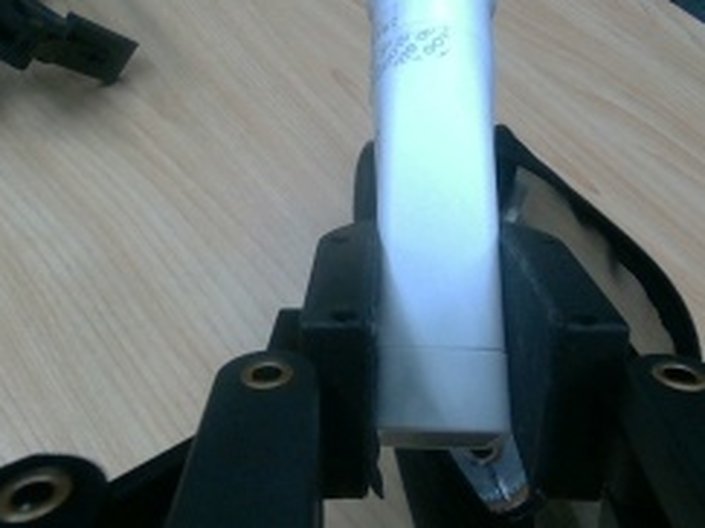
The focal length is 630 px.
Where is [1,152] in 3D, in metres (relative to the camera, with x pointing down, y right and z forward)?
(-0.050, -0.157, 0.286)

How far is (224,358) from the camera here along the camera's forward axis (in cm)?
24.3

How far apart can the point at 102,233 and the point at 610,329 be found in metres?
0.240

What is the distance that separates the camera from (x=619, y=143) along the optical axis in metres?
0.335

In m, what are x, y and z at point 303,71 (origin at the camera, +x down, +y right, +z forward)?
(-0.104, -0.026, 0.339)

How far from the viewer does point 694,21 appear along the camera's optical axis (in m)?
0.410

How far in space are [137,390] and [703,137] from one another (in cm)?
32.0

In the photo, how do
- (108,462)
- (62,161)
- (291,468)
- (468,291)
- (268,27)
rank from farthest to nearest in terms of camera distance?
(268,27)
(62,161)
(108,462)
(468,291)
(291,468)

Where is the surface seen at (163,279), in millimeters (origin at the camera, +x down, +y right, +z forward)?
(6, -76, 258)

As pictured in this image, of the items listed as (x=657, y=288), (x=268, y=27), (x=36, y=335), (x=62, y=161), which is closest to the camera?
(x=657, y=288)

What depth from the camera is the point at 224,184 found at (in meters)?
0.290

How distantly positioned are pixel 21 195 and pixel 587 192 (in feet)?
0.863

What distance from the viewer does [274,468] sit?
0.185 ft

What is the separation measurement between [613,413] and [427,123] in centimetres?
5.9

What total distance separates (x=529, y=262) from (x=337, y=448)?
0.116 ft

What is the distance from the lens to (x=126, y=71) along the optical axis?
324mm

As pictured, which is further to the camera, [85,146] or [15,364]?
[85,146]

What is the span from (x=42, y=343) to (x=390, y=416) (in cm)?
19.2

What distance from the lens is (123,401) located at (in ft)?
0.752

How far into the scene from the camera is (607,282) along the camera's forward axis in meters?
0.210

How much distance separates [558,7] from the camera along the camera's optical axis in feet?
1.314

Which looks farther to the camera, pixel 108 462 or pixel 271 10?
pixel 271 10
